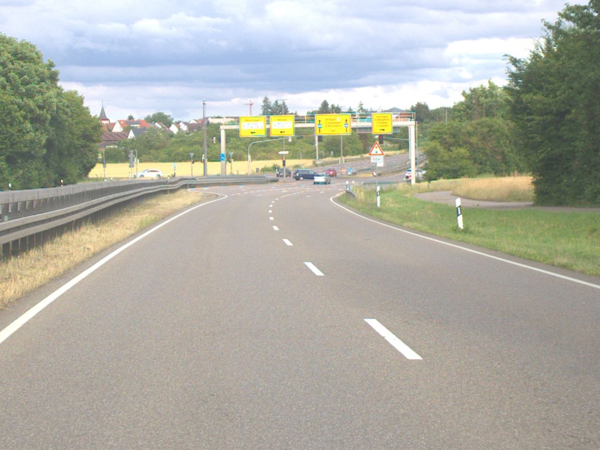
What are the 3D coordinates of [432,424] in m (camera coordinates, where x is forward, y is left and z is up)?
(10.57, -0.82, -1.22)

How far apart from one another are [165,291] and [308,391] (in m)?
10.1

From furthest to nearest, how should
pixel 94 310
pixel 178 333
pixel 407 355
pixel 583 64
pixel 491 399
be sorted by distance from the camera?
pixel 583 64, pixel 94 310, pixel 178 333, pixel 407 355, pixel 491 399

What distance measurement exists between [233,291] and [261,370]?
29.0ft

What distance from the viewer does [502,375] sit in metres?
13.1

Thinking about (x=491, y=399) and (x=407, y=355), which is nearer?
(x=491, y=399)

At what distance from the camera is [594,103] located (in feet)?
199

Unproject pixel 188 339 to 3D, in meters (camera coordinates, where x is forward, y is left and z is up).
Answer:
(15.66, 1.03, -1.05)

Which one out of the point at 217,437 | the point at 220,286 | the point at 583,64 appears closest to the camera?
the point at 217,437

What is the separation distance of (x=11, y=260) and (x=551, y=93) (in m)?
44.5

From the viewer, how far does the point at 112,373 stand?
12991mm

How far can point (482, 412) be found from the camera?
36.0 ft

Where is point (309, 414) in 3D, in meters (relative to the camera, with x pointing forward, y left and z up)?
(10.91, -0.06, -1.21)

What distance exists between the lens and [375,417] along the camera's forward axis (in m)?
10.8

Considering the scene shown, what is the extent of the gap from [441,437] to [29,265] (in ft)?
52.3

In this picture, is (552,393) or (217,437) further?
(552,393)

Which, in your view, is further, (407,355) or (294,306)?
(294,306)

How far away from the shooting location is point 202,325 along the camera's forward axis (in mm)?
17105

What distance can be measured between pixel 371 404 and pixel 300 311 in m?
7.67

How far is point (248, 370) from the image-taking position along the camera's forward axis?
13006 millimetres

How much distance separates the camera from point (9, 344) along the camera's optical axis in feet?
49.3

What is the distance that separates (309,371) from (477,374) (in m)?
1.30

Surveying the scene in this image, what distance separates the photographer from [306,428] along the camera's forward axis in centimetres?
1020
